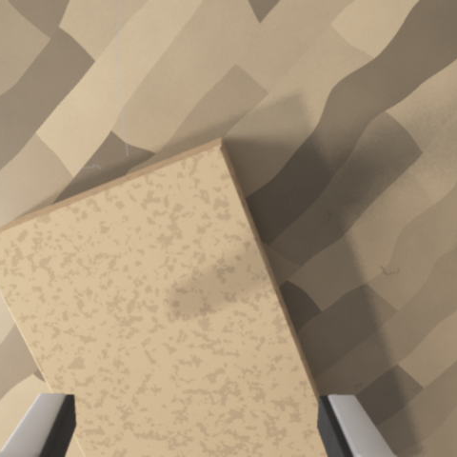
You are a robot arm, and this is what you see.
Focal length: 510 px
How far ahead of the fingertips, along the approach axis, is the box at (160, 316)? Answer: The box: 0.034m.
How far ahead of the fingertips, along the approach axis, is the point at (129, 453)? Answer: The point at (129, 453): 0.034m.
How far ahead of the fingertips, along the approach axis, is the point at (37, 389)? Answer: The point at (37, 389): 0.067m.
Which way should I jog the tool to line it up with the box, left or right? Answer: Confirmed: left.
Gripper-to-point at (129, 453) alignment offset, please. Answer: Translate 0.024m left and 0.041m down.
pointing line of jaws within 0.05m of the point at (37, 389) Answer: no
